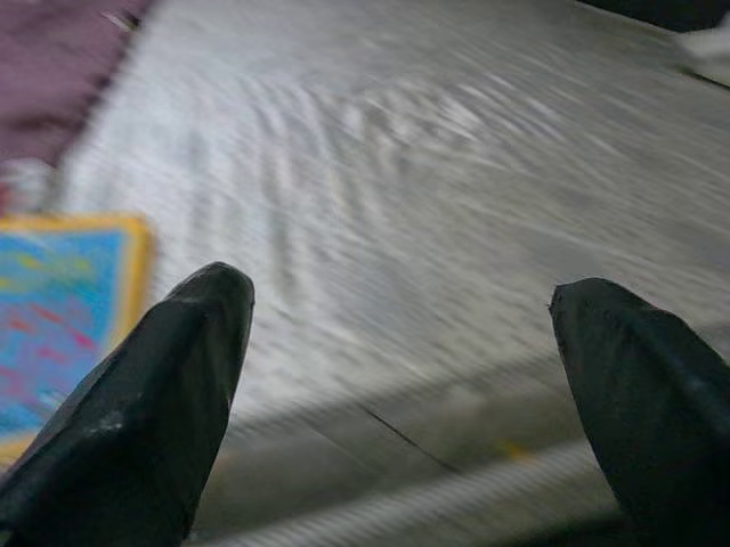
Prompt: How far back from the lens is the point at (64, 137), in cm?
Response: 49.4cm

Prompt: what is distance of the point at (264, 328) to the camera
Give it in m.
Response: 0.310m

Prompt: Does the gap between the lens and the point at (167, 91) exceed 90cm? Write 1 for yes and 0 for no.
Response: 0

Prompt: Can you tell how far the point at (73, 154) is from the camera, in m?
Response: 0.493m

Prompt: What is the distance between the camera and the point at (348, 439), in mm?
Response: 273mm

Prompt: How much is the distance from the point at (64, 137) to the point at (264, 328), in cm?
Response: 36.0cm

